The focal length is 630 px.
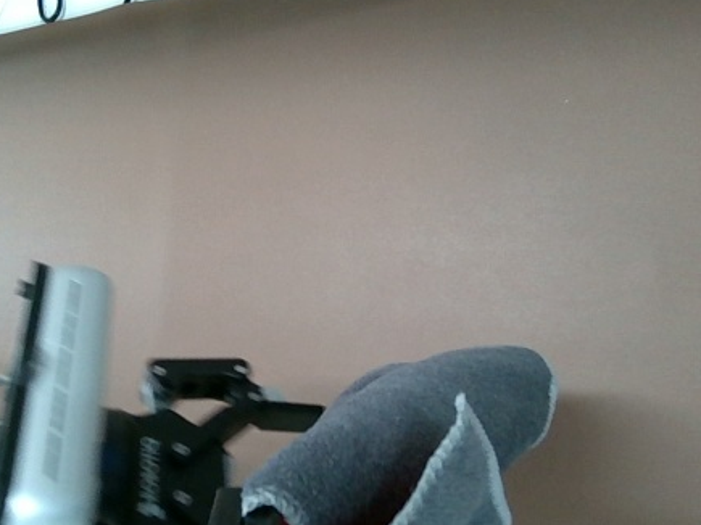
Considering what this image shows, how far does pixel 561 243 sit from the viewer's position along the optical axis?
20.10 inches

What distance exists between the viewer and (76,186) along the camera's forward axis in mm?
714

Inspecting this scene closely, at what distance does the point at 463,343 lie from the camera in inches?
20.69

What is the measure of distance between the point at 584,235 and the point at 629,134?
0.08m

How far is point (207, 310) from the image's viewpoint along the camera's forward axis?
62.2 cm

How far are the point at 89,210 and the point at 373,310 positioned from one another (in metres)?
0.37

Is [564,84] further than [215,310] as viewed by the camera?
No

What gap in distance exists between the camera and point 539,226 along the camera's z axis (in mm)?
519

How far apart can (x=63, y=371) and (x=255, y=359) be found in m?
0.35

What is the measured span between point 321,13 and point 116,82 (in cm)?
26.1

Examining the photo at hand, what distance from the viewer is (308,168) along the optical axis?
1.982ft

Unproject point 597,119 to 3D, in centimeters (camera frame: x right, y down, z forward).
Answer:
(19.2, -11.1, 51.6)

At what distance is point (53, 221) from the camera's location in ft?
2.36

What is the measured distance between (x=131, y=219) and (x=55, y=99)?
20.9cm

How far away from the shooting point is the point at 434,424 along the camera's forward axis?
0.20 meters

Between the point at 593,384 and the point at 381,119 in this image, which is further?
the point at 381,119

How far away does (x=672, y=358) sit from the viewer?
0.47 m

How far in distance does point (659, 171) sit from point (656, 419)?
0.606 feet

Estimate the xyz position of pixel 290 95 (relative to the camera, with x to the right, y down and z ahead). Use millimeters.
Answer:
(-60, -164, 623)

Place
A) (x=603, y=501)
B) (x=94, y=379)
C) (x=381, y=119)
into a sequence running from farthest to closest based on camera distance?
(x=381, y=119), (x=603, y=501), (x=94, y=379)

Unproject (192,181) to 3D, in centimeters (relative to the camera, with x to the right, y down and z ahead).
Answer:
(-16.7, -8.6, 65.3)

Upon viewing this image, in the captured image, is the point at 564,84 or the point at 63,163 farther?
the point at 63,163

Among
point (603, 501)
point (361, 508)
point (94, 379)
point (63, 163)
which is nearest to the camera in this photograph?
point (361, 508)
